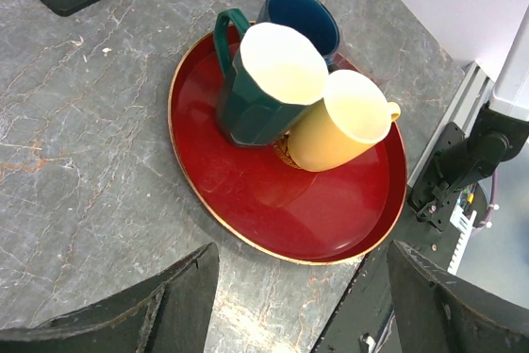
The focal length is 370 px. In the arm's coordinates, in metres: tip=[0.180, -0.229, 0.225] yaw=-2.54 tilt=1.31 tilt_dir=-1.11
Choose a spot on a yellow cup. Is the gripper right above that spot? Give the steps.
Yellow cup: pixel (353, 117)
Where the gripper would land: (194, 309)
Error right in the image ≈ 0.108 m
Error up in the image ≈ 0.171 m
Image right, in the arm's axes = (cos(yaw), sin(yaw)) = (cos(-2.54), sin(-2.54)) = (-0.824, -0.566)
Image up, in the arm's axes = (-sin(yaw), cos(yaw)) = (0.566, -0.824)
Move = error right * image right + error up * image up = 0.108 * (-0.824, -0.566) + 0.171 * (0.566, -0.824) = (0.008, -0.202) m
Target = tip + move = (0.180, -0.229) + (0.008, -0.202) = (0.188, -0.431) m
Length of the move = sqrt(0.008^2 + (-0.202)^2) = 0.202 m
Lined up (within 0.02 m)? 0.202 >= 0.02, so no
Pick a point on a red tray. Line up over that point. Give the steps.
Red tray: pixel (303, 216)
Where the gripper would land: (194, 309)
Error right in the image ≈ 0.106 m
Error up in the image ≈ 0.105 m
Image right, in the arm's axes = (cos(yaw), sin(yaw)) = (cos(-2.54), sin(-2.54)) = (-0.824, -0.566)
Image up, in the arm's axes = (-sin(yaw), cos(yaw)) = (0.566, -0.824)
Move = error right * image right + error up * image up = 0.106 * (-0.824, -0.566) + 0.105 * (0.566, -0.824) = (-0.028, -0.147) m
Target = tip + move = (0.180, -0.229) + (-0.028, -0.147) = (0.152, -0.376) m
Length of the move = sqrt((-0.028)^2 + (-0.147)^2) = 0.150 m
Lined up already (within 0.02 m)? 0.150 >= 0.02, so no
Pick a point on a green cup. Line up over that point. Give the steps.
Green cup: pixel (275, 76)
Where the gripper would land: (194, 309)
Error right in the image ≈ 0.023 m
Error up in the image ≈ 0.175 m
Image right, in the arm's axes = (cos(yaw), sin(yaw)) = (cos(-2.54), sin(-2.54)) = (-0.824, -0.566)
Image up, in the arm's axes = (-sin(yaw), cos(yaw)) = (0.566, -0.824)
Move = error right * image right + error up * image up = 0.023 * (-0.824, -0.566) + 0.175 * (0.566, -0.824) = (0.080, -0.157) m
Target = tip + move = (0.180, -0.229) + (0.080, -0.157) = (0.260, -0.386) m
Length of the move = sqrt(0.080^2 + (-0.157)^2) = 0.176 m
Lined up already (within 0.02 m)? 0.176 >= 0.02, so no
